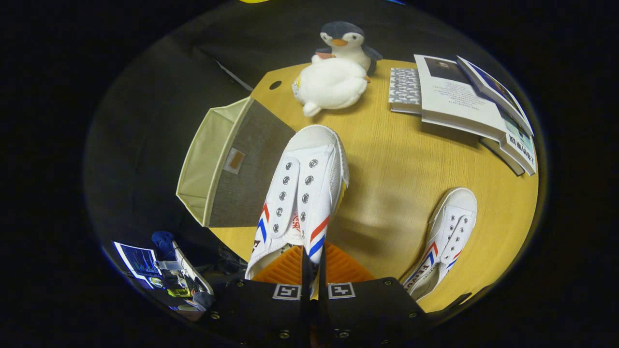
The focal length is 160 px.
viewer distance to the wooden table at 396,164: 27.0 centimeters
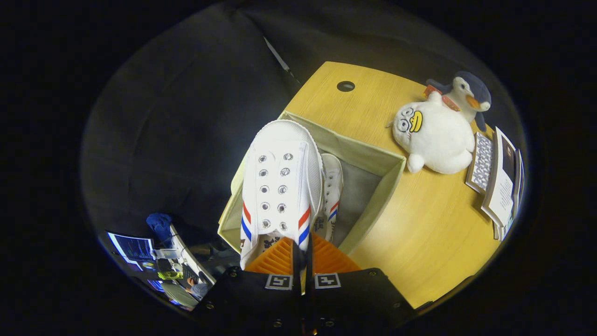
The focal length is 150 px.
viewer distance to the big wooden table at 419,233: 24.6 centimeters
